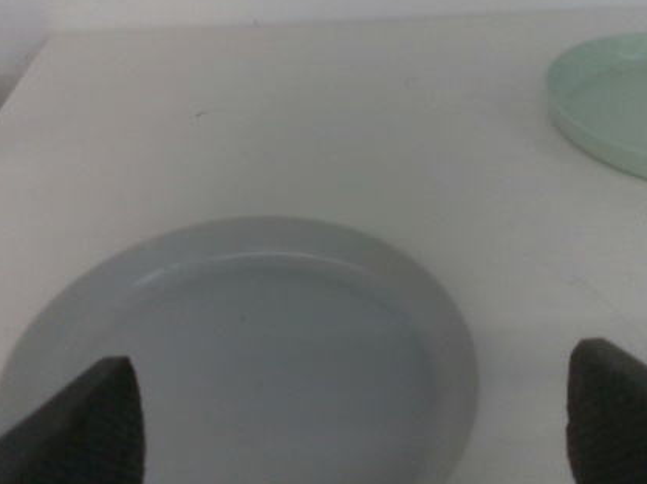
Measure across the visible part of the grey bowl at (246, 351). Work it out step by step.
Physical size ≈ 19.5 cm
Edge pixels: (10, 357), (474, 357)
Apparent size = 474 − 10 = 464 px
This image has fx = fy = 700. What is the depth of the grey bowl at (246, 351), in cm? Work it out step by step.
Depth = focal length × physical size / apparent size = 700 × 19.5 / 464 = 29.4 cm
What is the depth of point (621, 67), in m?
0.526
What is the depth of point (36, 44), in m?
0.608
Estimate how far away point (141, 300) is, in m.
0.328
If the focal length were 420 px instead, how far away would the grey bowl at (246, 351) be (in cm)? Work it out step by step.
Depth = focal length × physical size / apparent size = 420 × 19.5 / 464 = 17.7 cm
